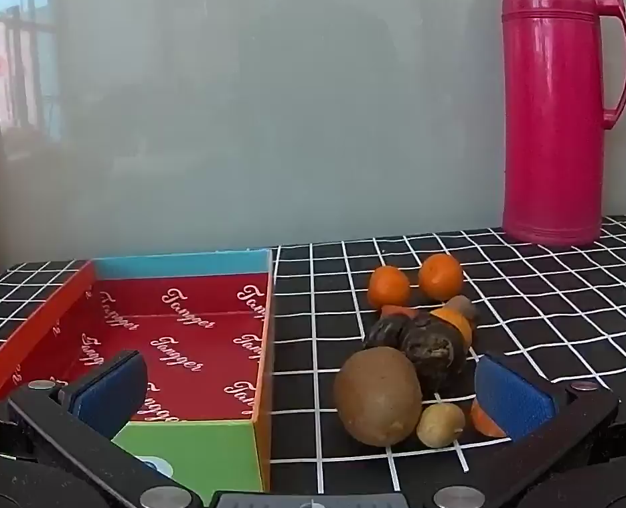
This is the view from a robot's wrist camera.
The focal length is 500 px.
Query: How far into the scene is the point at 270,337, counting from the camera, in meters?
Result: 0.307
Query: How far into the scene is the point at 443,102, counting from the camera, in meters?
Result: 0.618
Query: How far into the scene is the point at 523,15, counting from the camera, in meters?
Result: 0.500
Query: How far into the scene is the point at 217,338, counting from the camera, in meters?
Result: 0.402
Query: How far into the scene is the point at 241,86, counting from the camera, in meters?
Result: 0.603
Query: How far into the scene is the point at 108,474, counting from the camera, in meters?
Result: 0.065
